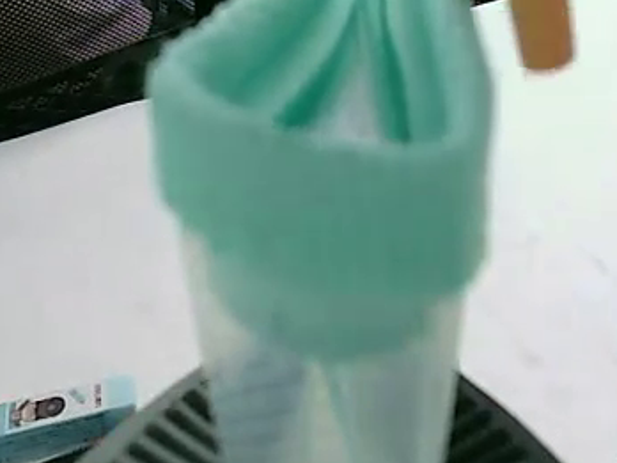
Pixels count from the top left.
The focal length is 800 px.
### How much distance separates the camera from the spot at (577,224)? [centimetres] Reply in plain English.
In camera coordinates, the spot at (577,224) has a depth of 38.5 cm.

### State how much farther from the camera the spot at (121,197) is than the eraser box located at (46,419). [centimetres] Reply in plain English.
The depth gap between the eraser box located at (46,419) and the farther spot at (121,197) is 12.8 cm.

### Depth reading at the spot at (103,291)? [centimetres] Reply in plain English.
From the lens, the spot at (103,291) is about 36.7 cm away.

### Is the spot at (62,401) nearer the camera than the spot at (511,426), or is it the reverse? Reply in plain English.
Of the two, the spot at (62,401) and the spot at (511,426), the one nearest the camera is the spot at (511,426).

